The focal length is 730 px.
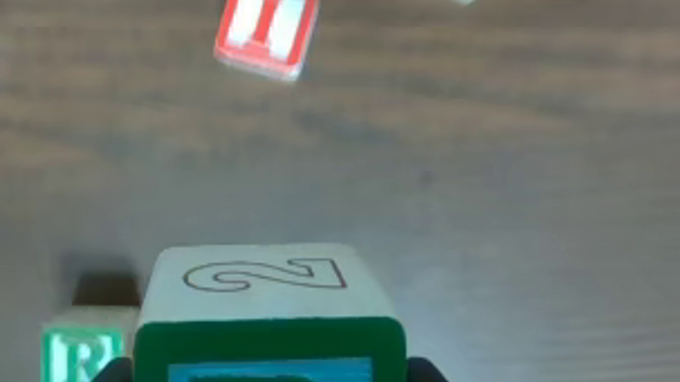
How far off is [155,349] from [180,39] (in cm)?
21.9

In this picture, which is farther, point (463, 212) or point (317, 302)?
point (463, 212)

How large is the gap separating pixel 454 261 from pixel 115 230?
13.3 centimetres

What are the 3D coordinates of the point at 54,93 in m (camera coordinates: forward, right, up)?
(0.278, -0.114, 0.039)

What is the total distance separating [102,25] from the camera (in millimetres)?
277

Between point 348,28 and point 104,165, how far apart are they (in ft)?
0.361

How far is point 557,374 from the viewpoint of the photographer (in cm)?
29.2

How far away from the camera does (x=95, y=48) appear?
277 millimetres

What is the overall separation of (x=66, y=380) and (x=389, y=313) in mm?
209

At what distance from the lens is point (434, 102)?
0.282m

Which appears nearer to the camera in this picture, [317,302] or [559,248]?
[317,302]

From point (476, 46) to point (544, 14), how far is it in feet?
0.090

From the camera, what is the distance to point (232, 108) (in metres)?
0.281

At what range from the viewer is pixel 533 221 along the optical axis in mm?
287

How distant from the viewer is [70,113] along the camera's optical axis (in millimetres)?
279

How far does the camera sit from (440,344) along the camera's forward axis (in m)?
0.290

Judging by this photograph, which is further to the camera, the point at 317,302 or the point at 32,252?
the point at 32,252

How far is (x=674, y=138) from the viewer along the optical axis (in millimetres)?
286

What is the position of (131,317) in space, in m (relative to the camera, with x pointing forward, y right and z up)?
(0.274, -0.080, -0.048)

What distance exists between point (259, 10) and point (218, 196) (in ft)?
0.250

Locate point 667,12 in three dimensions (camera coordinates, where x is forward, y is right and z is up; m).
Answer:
(0.282, 0.121, 0.067)
